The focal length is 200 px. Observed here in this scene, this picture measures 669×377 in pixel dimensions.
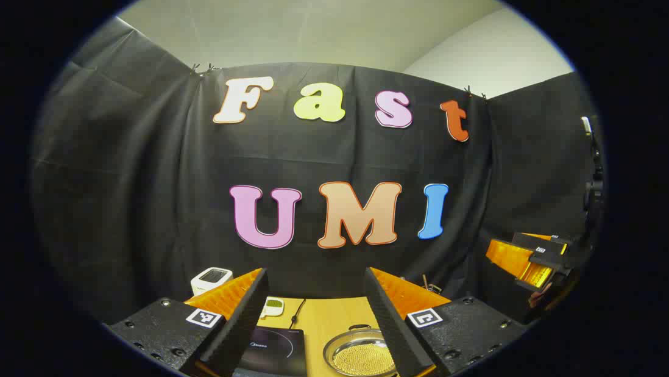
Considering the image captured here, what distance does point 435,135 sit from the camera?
0.825 m

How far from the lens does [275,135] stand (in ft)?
2.489

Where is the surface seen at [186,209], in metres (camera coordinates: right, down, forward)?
(-0.679, 0.117, 0.705)

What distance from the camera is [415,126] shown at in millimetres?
819

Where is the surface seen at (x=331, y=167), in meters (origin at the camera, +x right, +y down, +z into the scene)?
(-0.013, -0.096, 0.777)

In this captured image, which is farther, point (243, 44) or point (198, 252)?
point (243, 44)

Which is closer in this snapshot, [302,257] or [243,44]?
[302,257]

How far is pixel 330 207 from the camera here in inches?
30.07

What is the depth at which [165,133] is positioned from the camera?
629 mm

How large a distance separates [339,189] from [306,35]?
1.412 metres

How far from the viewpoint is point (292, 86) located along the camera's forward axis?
0.779 metres

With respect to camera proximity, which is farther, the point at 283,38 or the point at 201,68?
the point at 283,38

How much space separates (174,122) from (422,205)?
1.275 m

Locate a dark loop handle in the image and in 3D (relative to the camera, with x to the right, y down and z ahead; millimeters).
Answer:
[361,326], at (113, 580, 546)

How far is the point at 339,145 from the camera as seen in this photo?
783 millimetres

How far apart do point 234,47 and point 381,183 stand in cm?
158.4

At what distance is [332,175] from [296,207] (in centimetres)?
20.5

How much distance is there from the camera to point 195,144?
2.357 feet

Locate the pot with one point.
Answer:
[361,354]

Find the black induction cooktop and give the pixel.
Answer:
(271,355)

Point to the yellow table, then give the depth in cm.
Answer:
(325, 318), 60.2 cm
